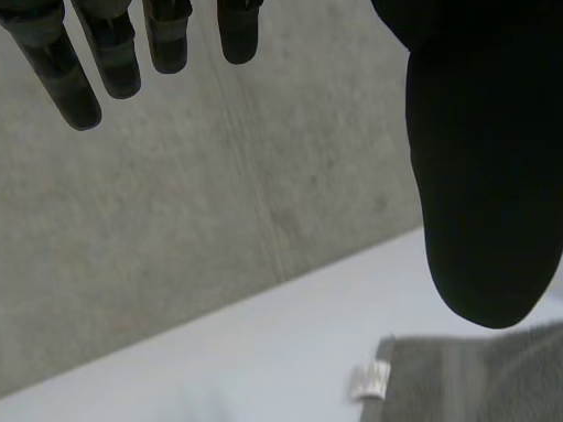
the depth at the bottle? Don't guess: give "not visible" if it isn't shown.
not visible
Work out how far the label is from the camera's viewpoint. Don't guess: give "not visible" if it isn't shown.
Around 42.6 cm
